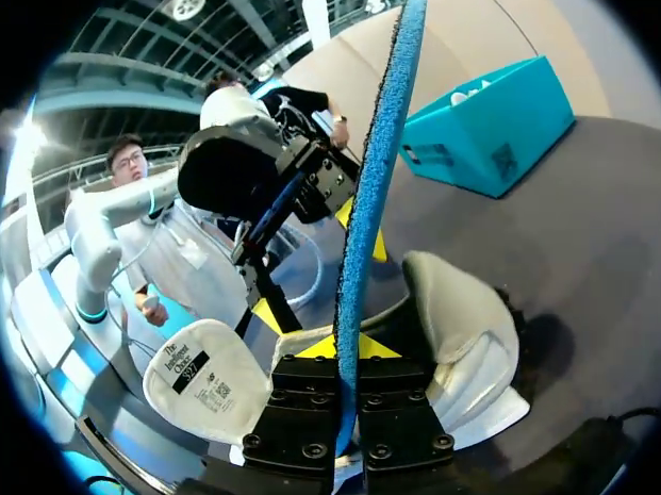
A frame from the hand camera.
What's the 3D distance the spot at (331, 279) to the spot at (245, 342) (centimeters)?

31.5cm

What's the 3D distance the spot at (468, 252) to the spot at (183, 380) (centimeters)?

29.1cm

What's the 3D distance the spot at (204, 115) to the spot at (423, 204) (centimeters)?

40.6cm

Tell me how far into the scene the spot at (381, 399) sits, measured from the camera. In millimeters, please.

63mm

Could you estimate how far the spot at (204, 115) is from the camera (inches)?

9.6in

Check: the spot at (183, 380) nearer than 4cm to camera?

nope

